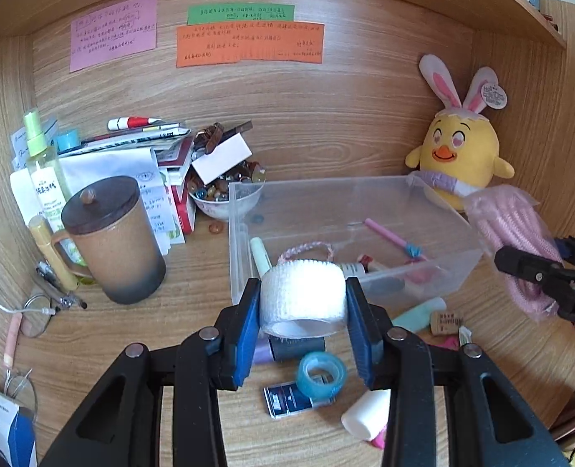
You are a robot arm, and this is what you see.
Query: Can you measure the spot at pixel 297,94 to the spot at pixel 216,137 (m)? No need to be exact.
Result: 0.14
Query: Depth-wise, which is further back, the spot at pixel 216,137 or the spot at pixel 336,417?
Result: spot at pixel 216,137
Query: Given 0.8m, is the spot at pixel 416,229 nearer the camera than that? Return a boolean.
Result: True
